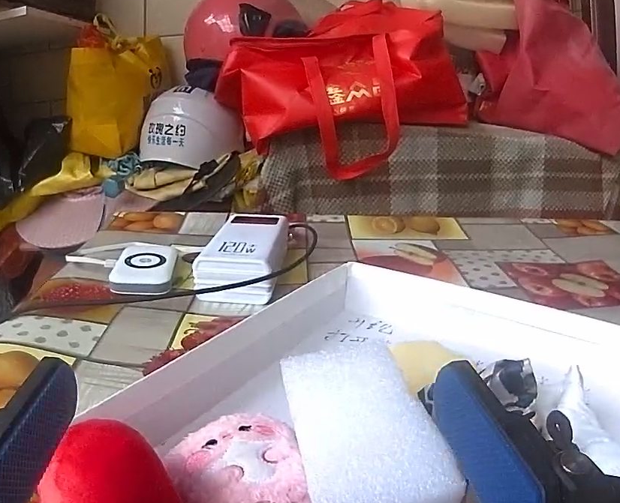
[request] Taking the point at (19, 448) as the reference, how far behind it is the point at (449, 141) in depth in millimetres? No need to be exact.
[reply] Approx. 662 millimeters
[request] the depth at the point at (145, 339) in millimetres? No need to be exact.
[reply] Approx. 325 millimeters
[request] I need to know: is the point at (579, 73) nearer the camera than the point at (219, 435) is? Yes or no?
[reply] No
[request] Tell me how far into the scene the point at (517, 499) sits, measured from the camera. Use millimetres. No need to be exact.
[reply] Approx. 71 millimeters
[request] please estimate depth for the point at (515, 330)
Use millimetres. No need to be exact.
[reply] Approx. 312 millimeters
